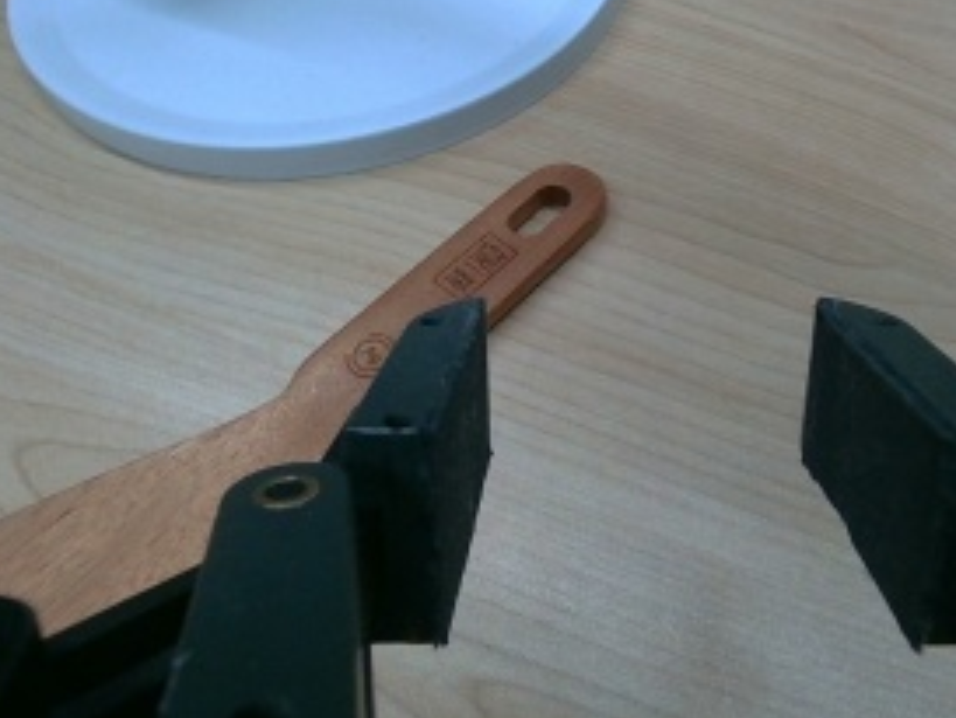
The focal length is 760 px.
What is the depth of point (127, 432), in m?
0.17
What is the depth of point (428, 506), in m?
0.07
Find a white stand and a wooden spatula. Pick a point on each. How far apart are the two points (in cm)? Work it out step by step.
White stand: pixel (316, 8), depth ≈ 24.3 cm
Wooden spatula: pixel (492, 257), depth ≈ 18.8 cm
Gap across the image ≈ 10.4 cm
Depth gap = 24.3 − 18.8 = 5.5 cm
Distance = √(gap across the image² + depth gap²) = √(10.4² + 5.5²) = 11.8 cm
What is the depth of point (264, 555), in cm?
6.0
